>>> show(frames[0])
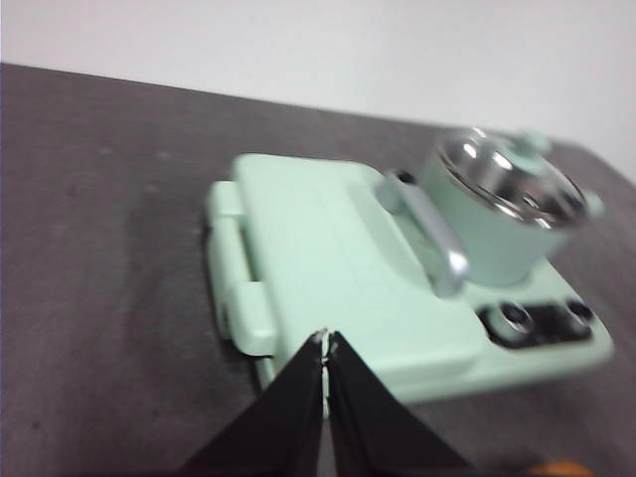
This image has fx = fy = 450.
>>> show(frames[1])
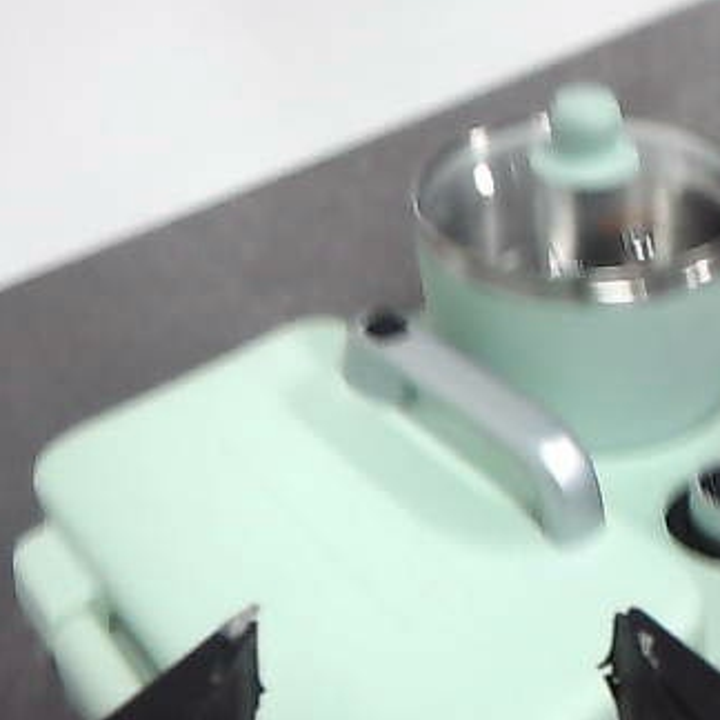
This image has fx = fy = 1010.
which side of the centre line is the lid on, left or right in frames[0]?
right

